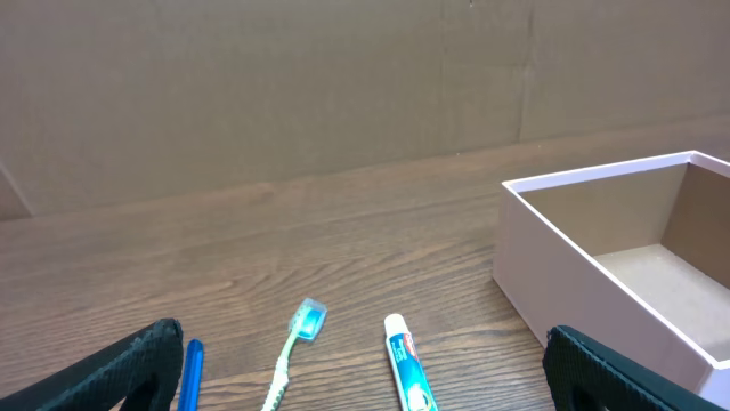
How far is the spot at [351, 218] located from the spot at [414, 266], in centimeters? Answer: approx 12.8 centimeters
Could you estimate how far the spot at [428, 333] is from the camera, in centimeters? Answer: It's about 30.7 centimeters away.
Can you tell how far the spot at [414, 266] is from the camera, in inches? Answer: It's 15.1 inches away.
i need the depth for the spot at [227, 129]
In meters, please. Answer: The spot at [227, 129] sits about 0.552 meters away.
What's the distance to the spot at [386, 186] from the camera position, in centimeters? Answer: Maybe 55.2 centimeters.
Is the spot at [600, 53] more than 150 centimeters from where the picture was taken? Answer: no
